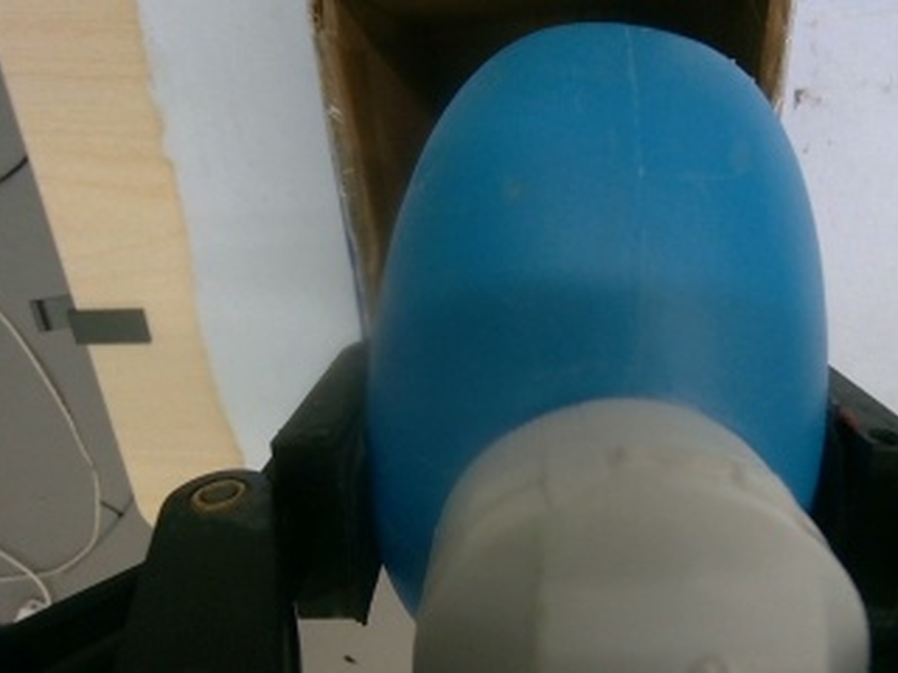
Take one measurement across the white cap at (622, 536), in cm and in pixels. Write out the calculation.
Physical size ≈ 3.3 cm
Opposite edges: (439, 536), (820, 536)
Apparent size = 820 - 439 = 381 px
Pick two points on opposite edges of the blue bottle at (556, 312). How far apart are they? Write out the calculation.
Physical size ≈ 5.6 cm
Opposite edges: (375, 330), (822, 287)
Apparent size = √((822 - 375)² + (330 - 287)²) = 449 px
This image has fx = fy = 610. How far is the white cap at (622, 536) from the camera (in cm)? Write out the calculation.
Depth = focal length × physical size / apparent size = 610 × 3.3 / 381 = 5.3 cm
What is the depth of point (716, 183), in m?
0.069
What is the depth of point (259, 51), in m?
0.282
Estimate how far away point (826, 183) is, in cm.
29.8
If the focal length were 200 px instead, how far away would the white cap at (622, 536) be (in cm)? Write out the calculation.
Depth = focal length × physical size / apparent size = 200 × 3.3 / 381 = 1.7 cm
